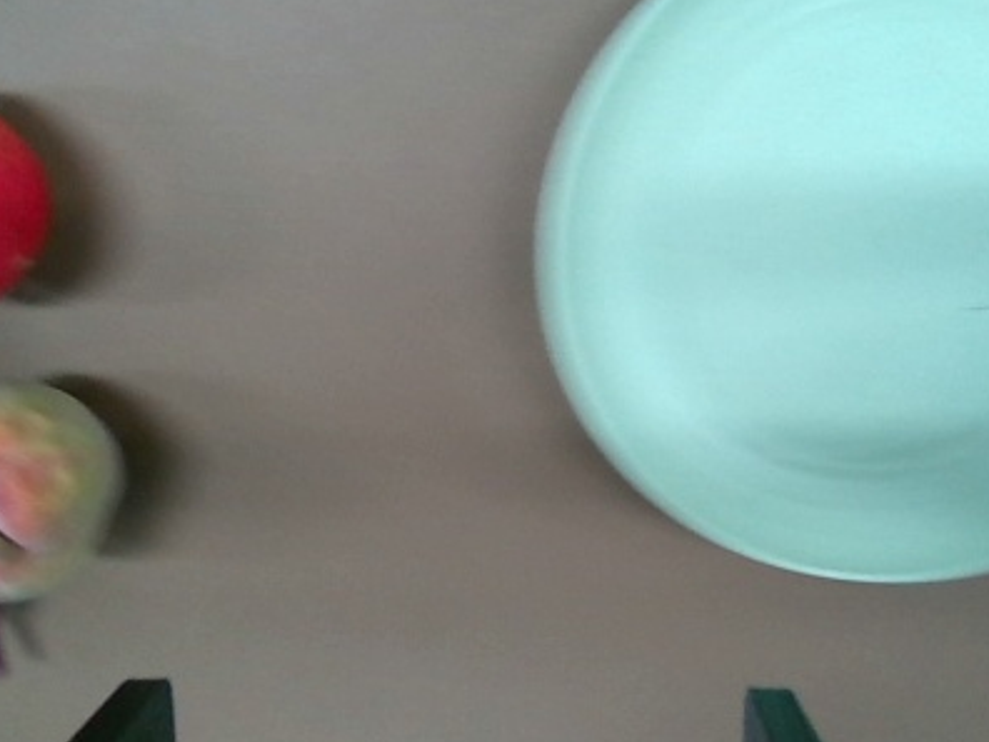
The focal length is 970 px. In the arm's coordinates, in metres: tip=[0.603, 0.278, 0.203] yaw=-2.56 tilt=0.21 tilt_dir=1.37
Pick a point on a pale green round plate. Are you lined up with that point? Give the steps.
Pale green round plate: pixel (927, 226)
Spot straight below the gripper: (570, 392)
Error right in the image ≈ 0.118 m
Error up in the image ≈ 0.055 m
Image right, in the arm's axes = (cos(yaw), sin(yaw)) = (cos(-2.56), sin(-2.56)) = (-0.836, -0.549)
Image up, in the arm's axes = (-sin(yaw), cos(yaw)) = (0.549, -0.836)
Move = error right * image right + error up * image up = 0.118 * (-0.836, -0.549) + 0.055 * (0.549, -0.836) = (-0.068, -0.111) m
Target = tip + move = (0.603, 0.278) + (-0.068, -0.111) = (0.535, 0.167) m
Distance to move = sqrt((-0.068)^2 + (-0.111)^2) = 0.130 m
Lined up (within 0.02 m)? 0.130 >= 0.02, so no
